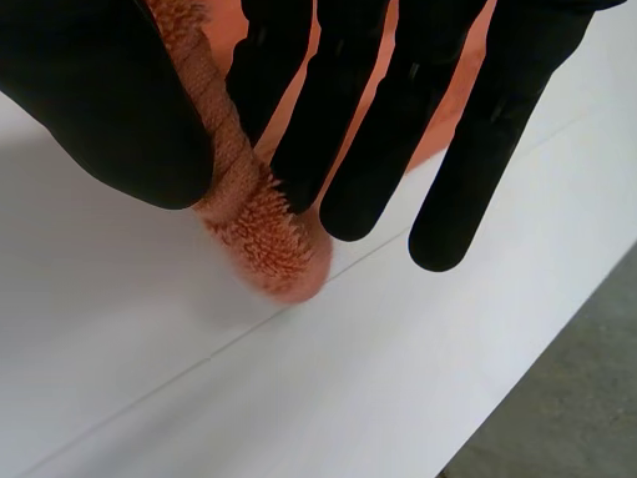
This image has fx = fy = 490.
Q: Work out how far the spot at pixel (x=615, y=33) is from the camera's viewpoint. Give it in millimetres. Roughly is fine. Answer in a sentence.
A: Along the camera's viewing axis, the spot at pixel (x=615, y=33) is 525 millimetres out.
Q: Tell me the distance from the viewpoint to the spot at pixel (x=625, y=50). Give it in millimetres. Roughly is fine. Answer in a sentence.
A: By my estimate, the spot at pixel (x=625, y=50) is 533 millimetres from the camera.
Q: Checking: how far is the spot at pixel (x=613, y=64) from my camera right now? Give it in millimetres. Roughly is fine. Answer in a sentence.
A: Measured from the camera, the spot at pixel (x=613, y=64) is 521 millimetres away.
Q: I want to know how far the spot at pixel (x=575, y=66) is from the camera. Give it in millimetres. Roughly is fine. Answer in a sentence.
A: In camera coordinates, the spot at pixel (x=575, y=66) has a depth of 474 millimetres.
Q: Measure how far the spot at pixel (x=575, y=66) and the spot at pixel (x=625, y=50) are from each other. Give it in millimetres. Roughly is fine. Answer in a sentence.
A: The 3D distance between the spot at pixel (x=575, y=66) and the spot at pixel (x=625, y=50) comes to 106 millimetres.
